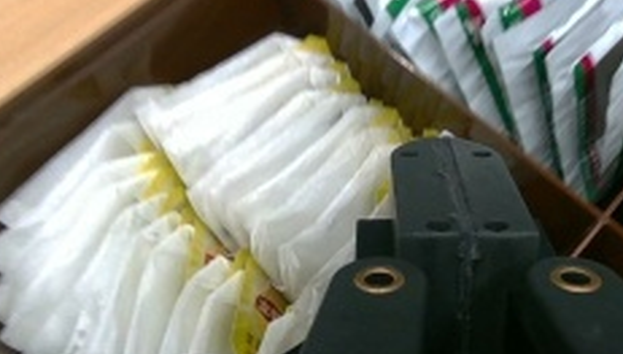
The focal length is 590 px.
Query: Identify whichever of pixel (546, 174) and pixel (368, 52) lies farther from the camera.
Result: pixel (368, 52)
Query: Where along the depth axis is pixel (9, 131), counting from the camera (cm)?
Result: 16.0
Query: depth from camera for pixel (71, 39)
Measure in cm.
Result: 24.8
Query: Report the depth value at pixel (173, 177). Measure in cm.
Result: 17.8
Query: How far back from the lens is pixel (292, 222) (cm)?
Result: 16.0
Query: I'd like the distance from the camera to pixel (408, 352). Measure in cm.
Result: 6.4
